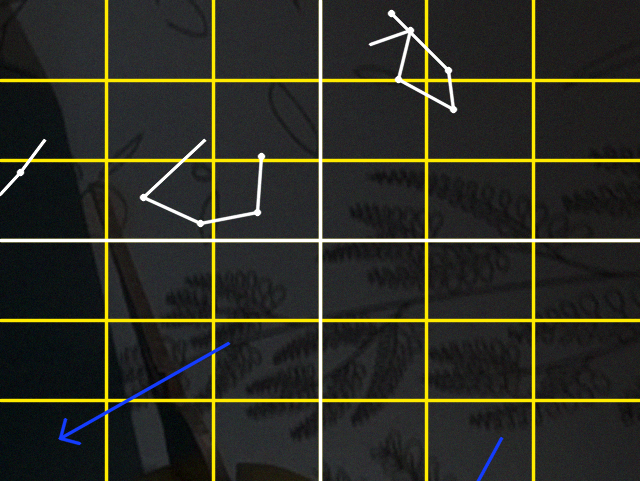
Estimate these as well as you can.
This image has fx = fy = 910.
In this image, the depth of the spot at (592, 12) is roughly 119 millimeters.
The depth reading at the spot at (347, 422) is 131 millimeters.
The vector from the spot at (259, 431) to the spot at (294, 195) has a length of 35 millimeters.
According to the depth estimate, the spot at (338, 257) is 131 millimeters from the camera.
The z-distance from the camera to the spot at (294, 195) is 132 millimeters.
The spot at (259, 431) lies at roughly 135 millimeters from the camera.
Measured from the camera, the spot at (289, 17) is 131 millimeters away.
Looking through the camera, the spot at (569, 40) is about 120 millimeters away.
